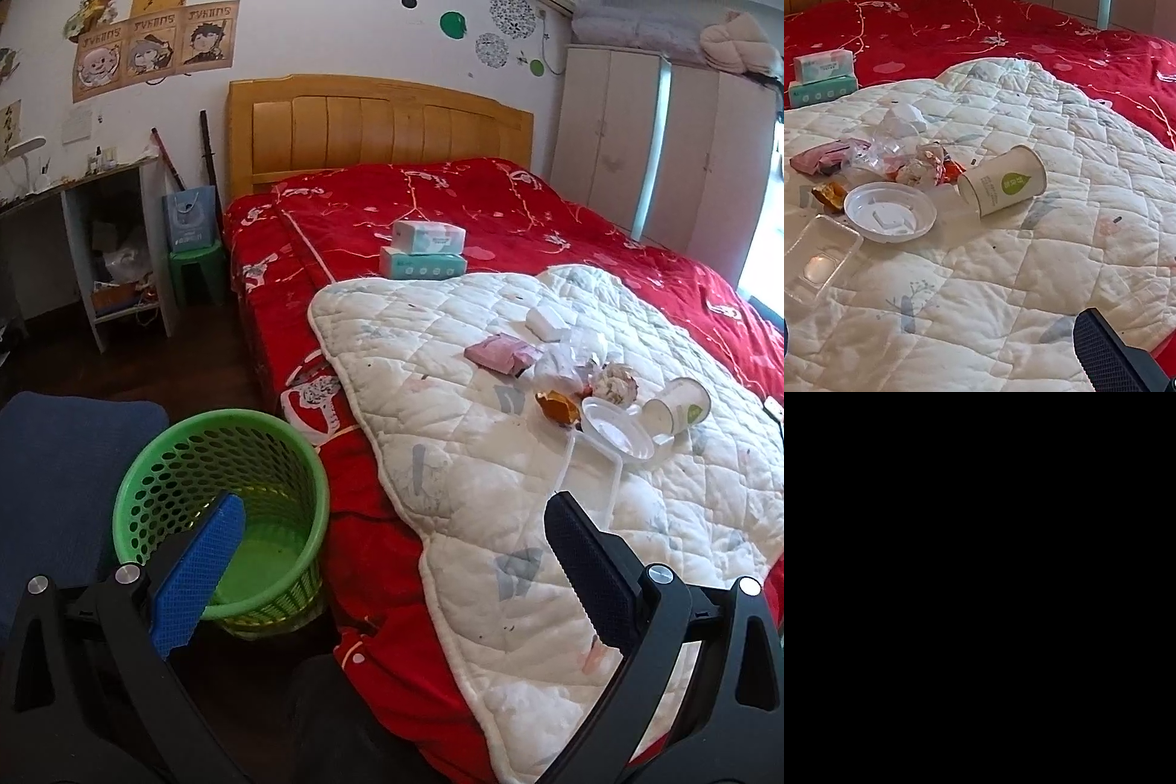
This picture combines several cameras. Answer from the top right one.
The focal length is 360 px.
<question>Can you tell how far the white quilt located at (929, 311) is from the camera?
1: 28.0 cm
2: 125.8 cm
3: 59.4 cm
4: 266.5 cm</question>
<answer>1: 28.0 cm</answer>
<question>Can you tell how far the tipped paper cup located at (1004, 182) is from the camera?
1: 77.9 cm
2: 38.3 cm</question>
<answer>2: 38.3 cm</answer>
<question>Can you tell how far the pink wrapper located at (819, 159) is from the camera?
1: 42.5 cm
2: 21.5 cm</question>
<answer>1: 42.5 cm</answer>
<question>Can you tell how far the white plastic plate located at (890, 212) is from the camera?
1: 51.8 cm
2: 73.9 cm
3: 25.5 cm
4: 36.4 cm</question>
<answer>4: 36.4 cm</answer>
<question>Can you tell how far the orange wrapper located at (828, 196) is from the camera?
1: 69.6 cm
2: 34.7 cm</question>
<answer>2: 34.7 cm</answer>
